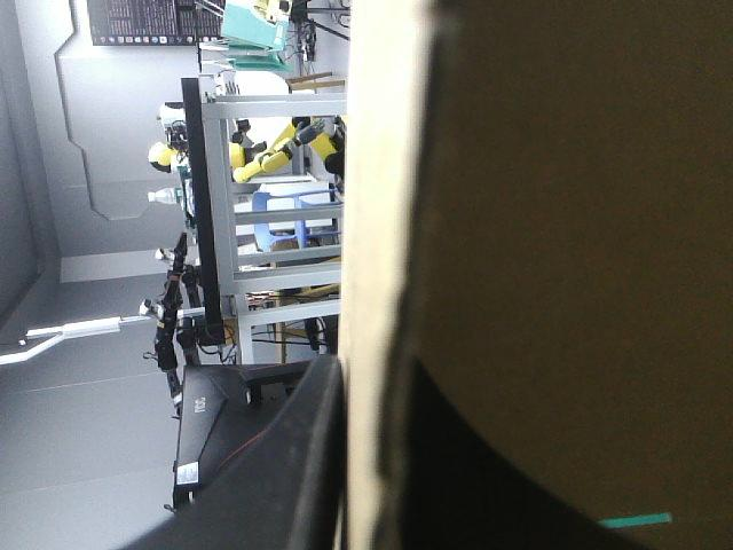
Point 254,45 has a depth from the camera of 3.10 m.
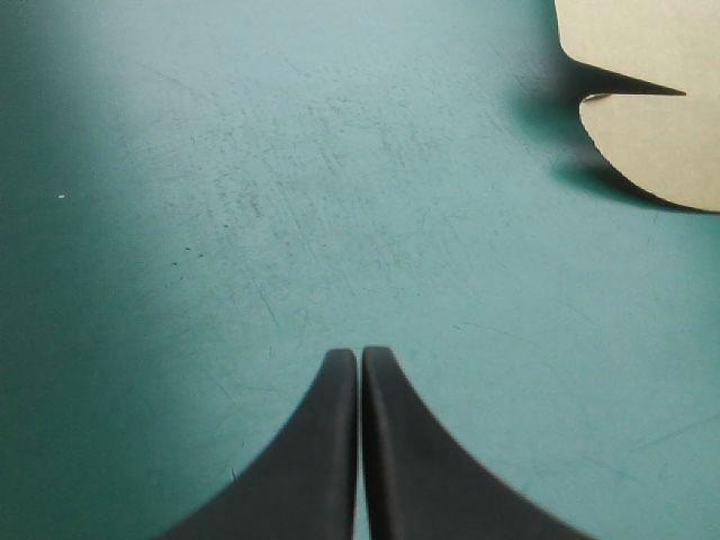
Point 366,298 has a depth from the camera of 0.36 m.
